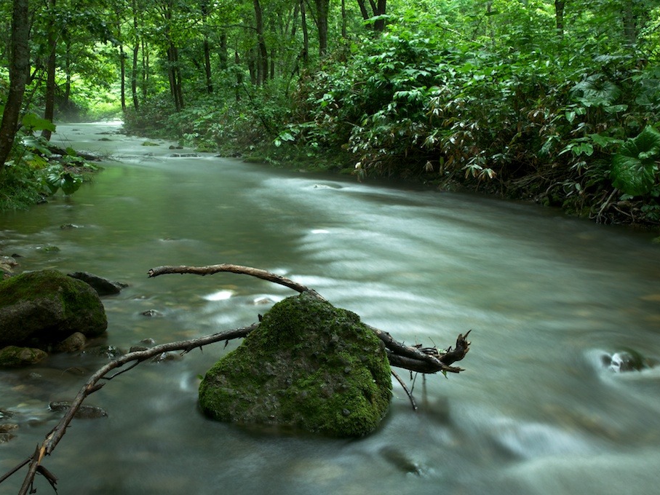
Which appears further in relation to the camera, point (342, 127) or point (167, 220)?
point (342, 127)

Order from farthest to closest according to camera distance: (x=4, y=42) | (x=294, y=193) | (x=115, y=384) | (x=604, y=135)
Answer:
1. (x=4, y=42)
2. (x=294, y=193)
3. (x=604, y=135)
4. (x=115, y=384)

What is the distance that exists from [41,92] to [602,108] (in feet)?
47.7

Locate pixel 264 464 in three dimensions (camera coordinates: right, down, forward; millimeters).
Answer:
(-288, 956, 2641)

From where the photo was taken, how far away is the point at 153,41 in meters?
13.4

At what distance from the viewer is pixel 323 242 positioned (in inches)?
294

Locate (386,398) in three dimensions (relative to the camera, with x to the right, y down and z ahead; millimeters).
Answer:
(288, 765, 3041)

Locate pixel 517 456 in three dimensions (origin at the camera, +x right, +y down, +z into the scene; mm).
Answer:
(872, 972, 2788)

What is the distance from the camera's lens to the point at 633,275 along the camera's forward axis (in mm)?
6073

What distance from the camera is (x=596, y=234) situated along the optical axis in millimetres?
7939

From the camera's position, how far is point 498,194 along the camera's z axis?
10.9 m

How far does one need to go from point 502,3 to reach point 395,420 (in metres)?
16.6

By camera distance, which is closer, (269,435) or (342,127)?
(269,435)

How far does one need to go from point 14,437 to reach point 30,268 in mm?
3145

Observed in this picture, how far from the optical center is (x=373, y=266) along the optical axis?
250 inches

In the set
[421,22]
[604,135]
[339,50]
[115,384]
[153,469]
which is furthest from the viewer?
[339,50]

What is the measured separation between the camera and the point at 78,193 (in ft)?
35.6

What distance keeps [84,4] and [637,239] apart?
8.27 metres

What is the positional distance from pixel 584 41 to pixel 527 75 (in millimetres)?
1424

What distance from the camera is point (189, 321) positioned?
4350mm

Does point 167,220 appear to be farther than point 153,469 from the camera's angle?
Yes

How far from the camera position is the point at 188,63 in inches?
1271

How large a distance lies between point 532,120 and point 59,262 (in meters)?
7.34
